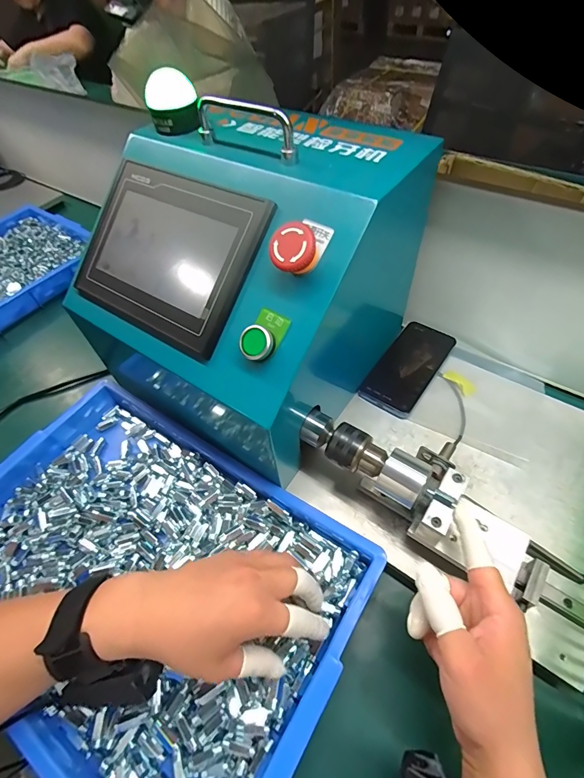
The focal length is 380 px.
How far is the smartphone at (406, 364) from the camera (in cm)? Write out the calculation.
Edge pixels: (434, 329), (379, 407)
Real size across the view ≈ 12.9 cm
Apparent size = √((434 − 379)² + (407 − 329)²) = 95 px
Depth = focal length × real size / apparent size = 380 × 12.9 / 95 = 51.6 cm
